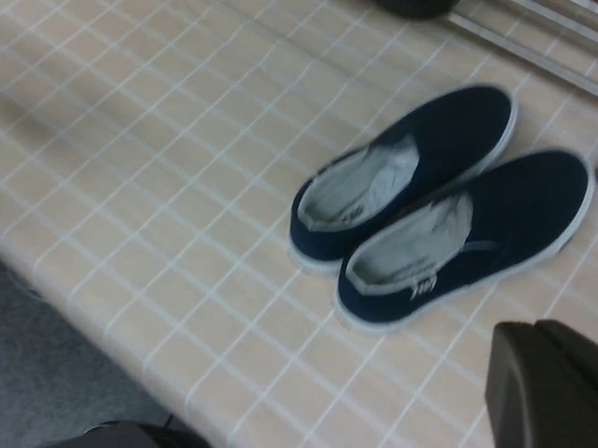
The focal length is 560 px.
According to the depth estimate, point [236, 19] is 64.8 cm from the camera.
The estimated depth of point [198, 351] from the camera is 47.5 cm.
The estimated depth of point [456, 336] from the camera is 47.7 cm.
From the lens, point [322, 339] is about 47.7 cm away.
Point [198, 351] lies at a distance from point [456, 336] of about 21.8 cm.
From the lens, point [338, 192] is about 49.4 cm away.
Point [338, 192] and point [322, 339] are 12.7 cm apart.
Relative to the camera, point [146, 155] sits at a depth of 56.3 cm.
